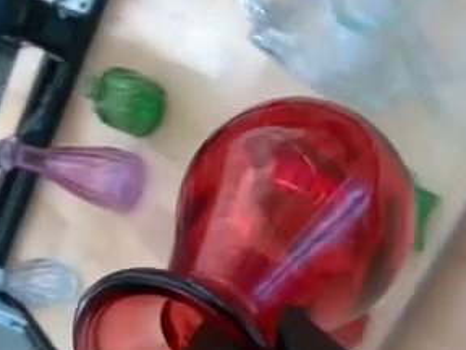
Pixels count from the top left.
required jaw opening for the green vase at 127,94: 6 cm
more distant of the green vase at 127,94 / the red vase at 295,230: the green vase
